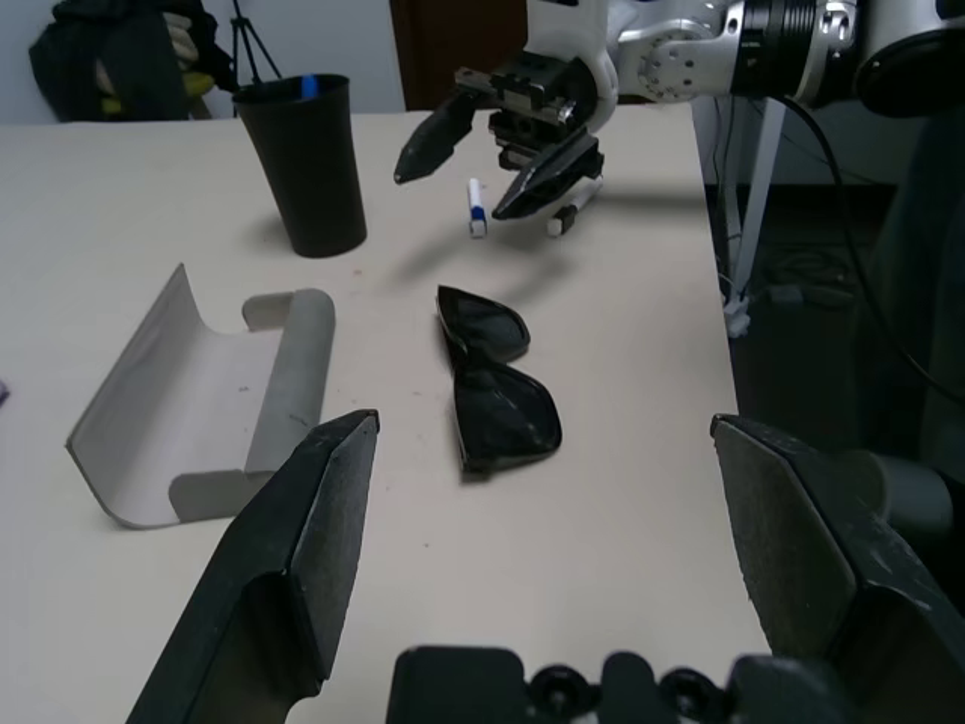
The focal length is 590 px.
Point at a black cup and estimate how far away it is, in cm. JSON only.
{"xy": [299, 134], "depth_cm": 38.2}
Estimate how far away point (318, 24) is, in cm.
175.1
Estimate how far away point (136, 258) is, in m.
0.475
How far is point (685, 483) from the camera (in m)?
0.244
